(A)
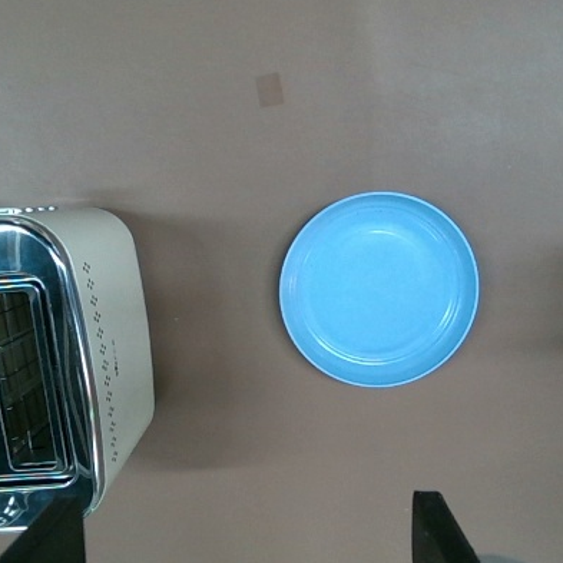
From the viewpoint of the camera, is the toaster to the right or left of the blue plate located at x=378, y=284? left
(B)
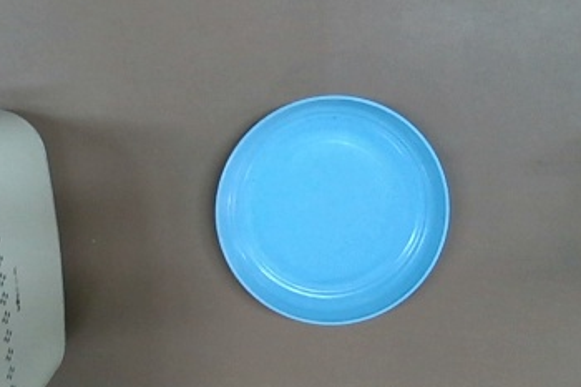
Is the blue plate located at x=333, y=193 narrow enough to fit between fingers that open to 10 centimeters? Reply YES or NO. NO
